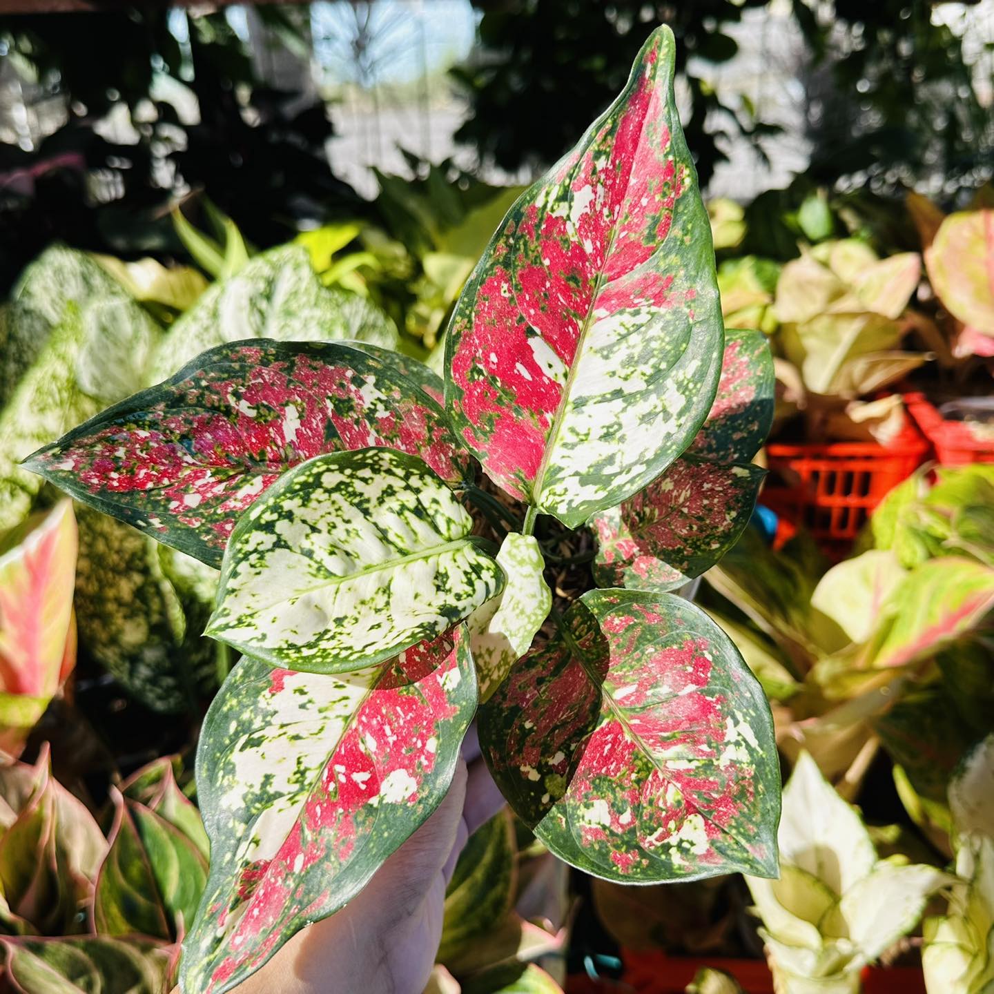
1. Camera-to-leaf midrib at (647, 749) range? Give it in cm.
41.2
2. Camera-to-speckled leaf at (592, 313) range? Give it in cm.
40.6
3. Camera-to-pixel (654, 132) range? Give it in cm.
38.3
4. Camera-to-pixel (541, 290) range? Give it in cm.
40.3
